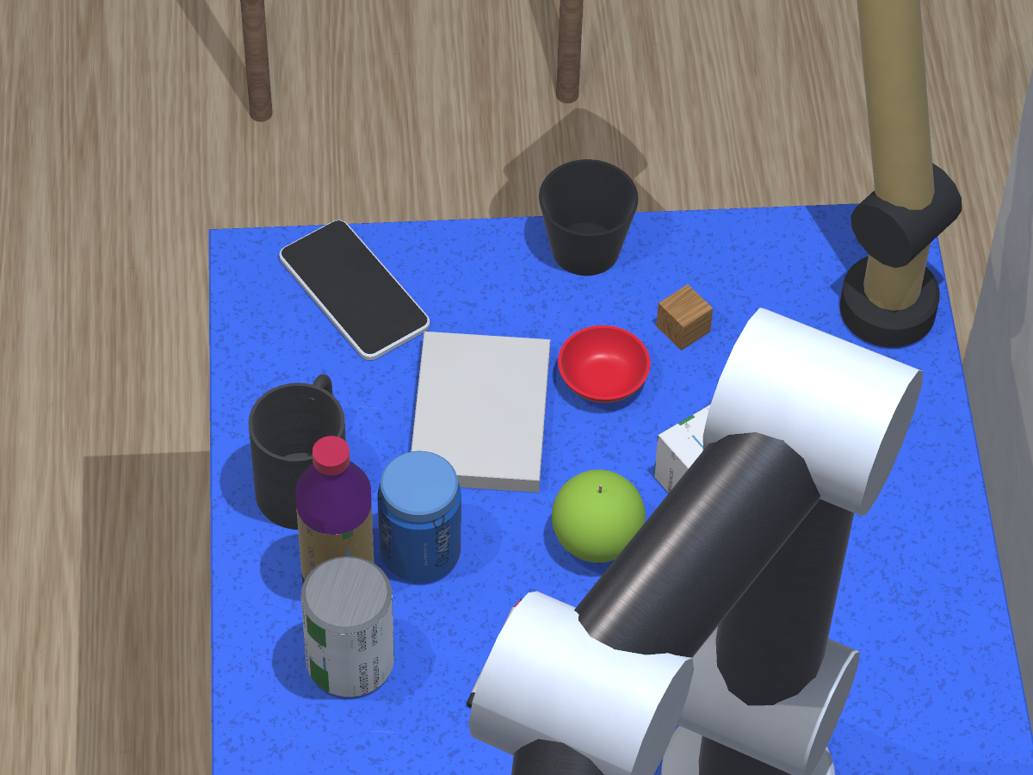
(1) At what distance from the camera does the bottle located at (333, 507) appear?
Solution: ~243 cm.
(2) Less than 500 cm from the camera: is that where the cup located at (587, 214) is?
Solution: Yes.
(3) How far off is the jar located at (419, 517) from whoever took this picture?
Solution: ~247 cm.
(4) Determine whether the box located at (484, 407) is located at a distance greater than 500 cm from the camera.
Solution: No.
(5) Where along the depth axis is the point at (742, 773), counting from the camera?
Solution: ~234 cm.
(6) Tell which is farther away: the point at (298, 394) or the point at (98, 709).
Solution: The point at (98, 709).
